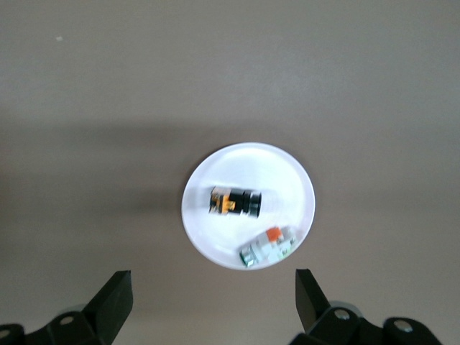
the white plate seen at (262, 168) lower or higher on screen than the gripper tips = higher
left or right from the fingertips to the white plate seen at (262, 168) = right
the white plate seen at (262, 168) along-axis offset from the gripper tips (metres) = 0.228
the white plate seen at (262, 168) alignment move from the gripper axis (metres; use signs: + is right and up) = 0.056, 0.041
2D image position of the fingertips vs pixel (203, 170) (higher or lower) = lower
